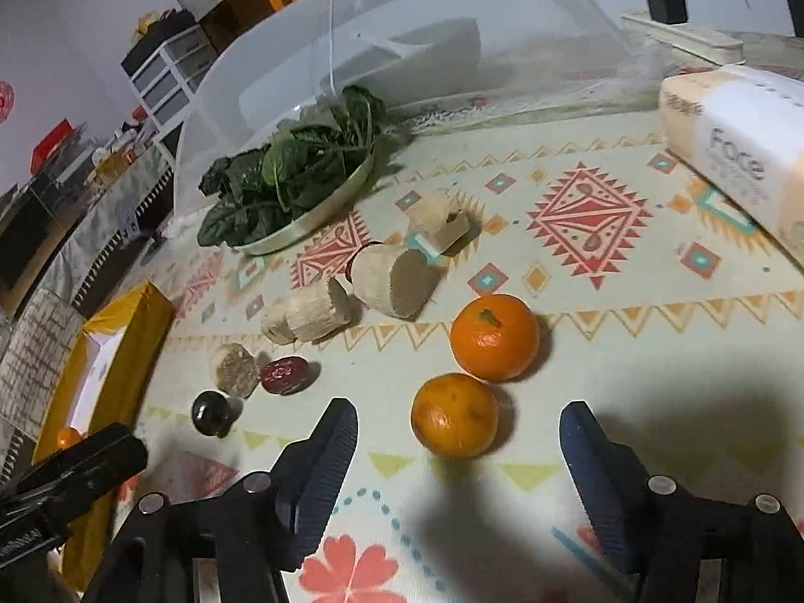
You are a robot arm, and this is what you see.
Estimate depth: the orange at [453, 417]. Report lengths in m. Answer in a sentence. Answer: Its depth is about 0.130 m.
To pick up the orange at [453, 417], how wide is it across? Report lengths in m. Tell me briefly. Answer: 0.032 m, roughly.
